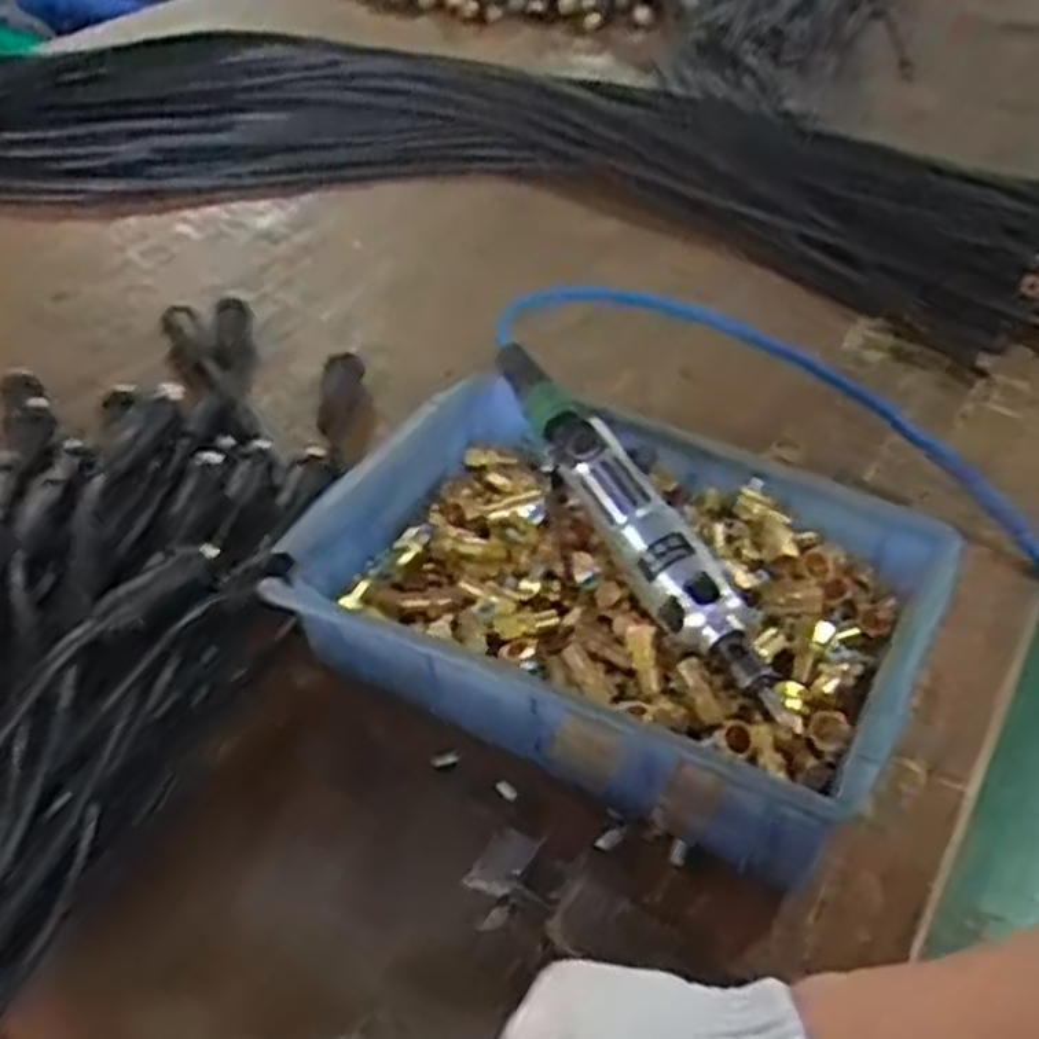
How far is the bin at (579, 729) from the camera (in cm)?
56.1
